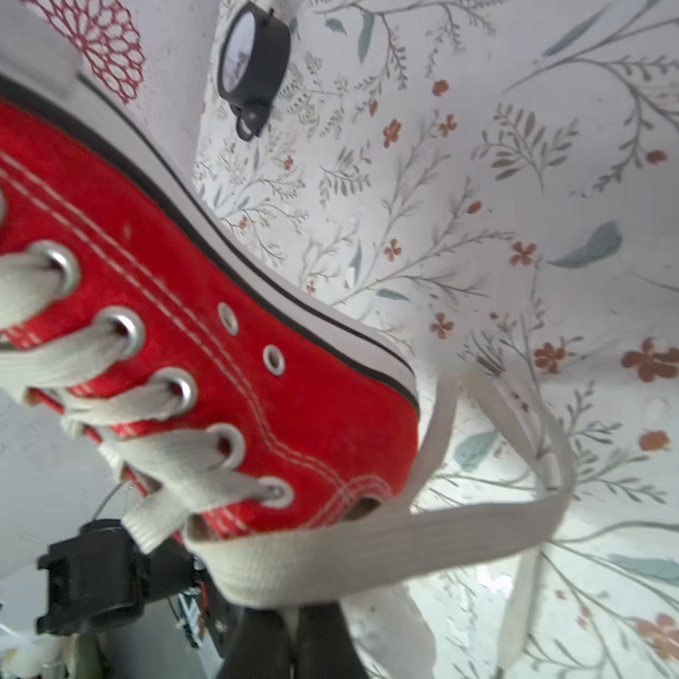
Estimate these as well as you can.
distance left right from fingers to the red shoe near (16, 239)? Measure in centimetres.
5.0 centimetres to the left.
